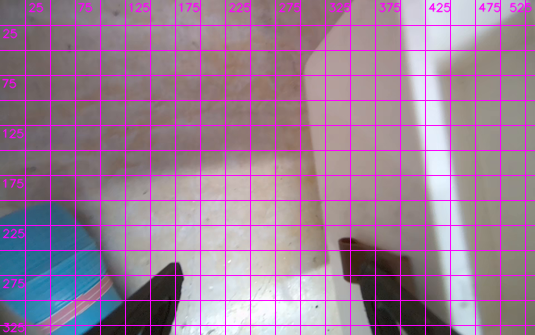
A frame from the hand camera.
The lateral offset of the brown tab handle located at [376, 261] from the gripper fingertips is 50 mm right.
